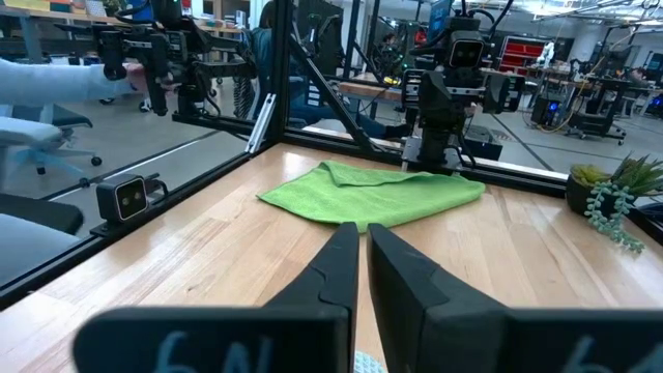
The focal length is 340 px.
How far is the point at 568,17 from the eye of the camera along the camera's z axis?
4292 millimetres

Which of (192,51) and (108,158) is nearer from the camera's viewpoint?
(192,51)

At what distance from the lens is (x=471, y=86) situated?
1.765ft

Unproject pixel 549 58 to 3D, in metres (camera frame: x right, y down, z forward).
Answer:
(2.887, -1.686, 4.379)

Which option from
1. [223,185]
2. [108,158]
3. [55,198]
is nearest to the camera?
[223,185]

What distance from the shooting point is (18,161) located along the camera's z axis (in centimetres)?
232.2

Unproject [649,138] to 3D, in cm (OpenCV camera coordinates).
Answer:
(470.0, -71.2, 490.6)

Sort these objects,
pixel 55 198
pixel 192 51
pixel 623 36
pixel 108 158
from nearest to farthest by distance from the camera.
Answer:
pixel 192 51
pixel 55 198
pixel 108 158
pixel 623 36

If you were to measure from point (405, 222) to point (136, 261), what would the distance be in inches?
13.71

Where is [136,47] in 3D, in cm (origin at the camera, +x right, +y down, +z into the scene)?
(-35.8, -25.7, 61.4)

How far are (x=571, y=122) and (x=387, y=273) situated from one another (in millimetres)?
5989

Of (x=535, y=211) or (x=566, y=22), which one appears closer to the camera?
(x=535, y=211)

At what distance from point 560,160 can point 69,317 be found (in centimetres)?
450.5

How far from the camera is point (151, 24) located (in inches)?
25.48

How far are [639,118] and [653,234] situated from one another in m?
6.272

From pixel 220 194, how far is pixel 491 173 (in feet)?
1.799

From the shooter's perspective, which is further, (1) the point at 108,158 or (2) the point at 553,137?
(2) the point at 553,137

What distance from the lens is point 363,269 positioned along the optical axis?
1.256 feet

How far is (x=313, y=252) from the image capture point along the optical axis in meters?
0.403

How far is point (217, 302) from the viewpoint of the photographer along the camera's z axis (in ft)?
1.019

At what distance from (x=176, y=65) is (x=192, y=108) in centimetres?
15.0

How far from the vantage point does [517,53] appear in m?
4.305

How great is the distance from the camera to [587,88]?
4608mm
